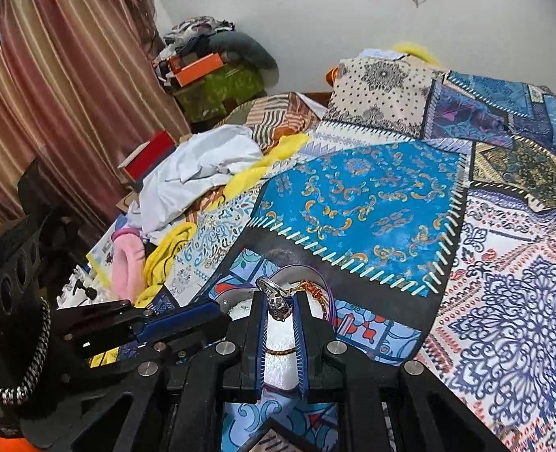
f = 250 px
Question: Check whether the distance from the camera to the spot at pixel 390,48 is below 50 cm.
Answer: No

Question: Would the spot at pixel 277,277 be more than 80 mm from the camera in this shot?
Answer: Yes

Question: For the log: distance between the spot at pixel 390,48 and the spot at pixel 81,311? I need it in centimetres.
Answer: About 151.4 cm.

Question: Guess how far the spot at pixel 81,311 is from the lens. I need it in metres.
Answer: It's about 0.134 m away.

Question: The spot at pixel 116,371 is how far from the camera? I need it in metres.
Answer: Around 0.087 m.

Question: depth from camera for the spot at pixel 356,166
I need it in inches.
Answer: Estimated at 11.3 in.

